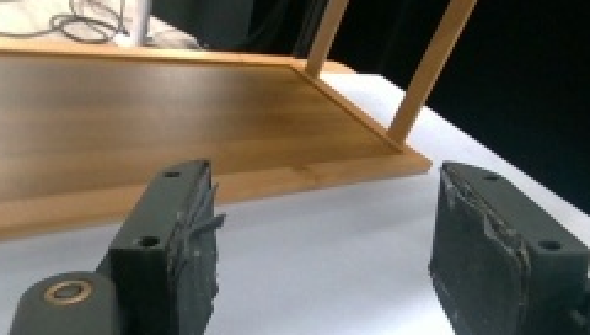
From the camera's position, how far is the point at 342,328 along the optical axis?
0.960 feet

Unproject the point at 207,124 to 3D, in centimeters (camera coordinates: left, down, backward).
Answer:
(7.0, -3.4, -43.5)

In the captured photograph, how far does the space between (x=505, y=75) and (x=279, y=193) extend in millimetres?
1084

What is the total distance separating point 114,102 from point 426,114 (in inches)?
15.57

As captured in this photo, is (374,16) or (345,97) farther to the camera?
(374,16)

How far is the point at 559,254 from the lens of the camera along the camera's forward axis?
75 millimetres

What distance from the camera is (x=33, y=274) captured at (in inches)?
9.95

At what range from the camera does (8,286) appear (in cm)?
24.2

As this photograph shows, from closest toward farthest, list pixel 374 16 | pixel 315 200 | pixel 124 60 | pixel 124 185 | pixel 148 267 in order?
pixel 148 267
pixel 124 185
pixel 315 200
pixel 124 60
pixel 374 16

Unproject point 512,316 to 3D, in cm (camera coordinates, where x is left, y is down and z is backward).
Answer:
(-3.3, 2.3, -8.0)

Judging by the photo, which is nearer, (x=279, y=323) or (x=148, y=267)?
(x=148, y=267)

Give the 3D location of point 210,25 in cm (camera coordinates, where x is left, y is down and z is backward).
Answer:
(33.5, -55.4, -215.9)

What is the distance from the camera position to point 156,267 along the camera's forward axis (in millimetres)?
76

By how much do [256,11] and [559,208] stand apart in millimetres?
1594

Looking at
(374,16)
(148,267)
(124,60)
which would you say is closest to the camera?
(148,267)

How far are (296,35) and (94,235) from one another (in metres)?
1.660

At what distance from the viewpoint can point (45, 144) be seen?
0.338 m

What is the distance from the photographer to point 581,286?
77mm

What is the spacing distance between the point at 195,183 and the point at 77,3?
258.5cm

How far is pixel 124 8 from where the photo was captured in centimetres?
250.9

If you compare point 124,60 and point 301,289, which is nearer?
point 301,289

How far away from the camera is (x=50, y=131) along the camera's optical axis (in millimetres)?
352

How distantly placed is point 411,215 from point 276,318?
7.44 inches
